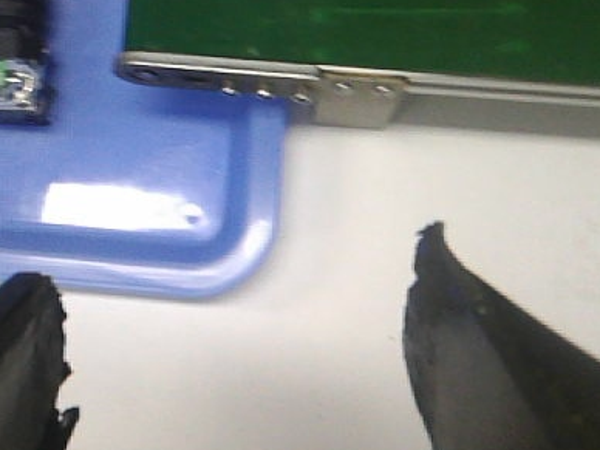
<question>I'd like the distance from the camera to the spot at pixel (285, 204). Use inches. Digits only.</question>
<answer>13.9</answer>
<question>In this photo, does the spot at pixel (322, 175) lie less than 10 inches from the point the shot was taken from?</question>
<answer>no</answer>
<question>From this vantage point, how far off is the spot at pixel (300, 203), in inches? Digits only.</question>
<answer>13.9</answer>
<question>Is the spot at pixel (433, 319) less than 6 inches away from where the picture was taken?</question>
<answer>yes</answer>
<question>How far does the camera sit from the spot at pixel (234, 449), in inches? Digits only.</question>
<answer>13.3</answer>
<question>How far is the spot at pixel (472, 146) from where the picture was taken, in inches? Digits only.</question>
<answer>14.2</answer>
